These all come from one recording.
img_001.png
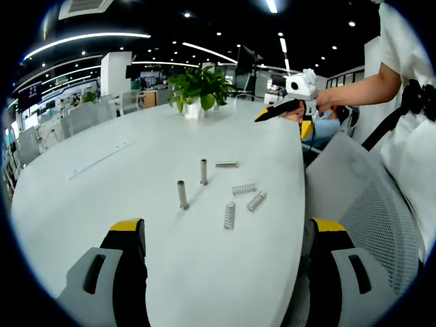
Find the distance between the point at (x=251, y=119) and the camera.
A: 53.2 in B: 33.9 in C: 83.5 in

B: 33.9 in

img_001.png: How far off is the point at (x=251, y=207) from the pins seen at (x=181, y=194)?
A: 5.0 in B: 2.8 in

A: 5.0 in

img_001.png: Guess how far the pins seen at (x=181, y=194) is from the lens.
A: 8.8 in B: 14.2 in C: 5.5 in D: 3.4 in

A: 8.8 in

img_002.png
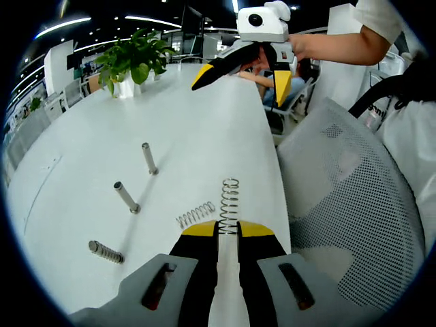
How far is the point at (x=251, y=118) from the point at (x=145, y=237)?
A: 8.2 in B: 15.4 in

B: 15.4 in

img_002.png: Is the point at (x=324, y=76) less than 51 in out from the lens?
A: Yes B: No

B: No

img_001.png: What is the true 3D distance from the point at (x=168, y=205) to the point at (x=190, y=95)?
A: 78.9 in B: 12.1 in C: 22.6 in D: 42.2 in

C: 22.6 in

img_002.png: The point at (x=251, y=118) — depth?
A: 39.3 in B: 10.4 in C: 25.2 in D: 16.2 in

D: 16.2 in

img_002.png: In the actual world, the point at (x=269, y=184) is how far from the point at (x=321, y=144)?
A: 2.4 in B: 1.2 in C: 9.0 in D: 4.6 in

D: 4.6 in

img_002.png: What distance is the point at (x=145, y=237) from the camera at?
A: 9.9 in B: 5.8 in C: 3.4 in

B: 5.8 in

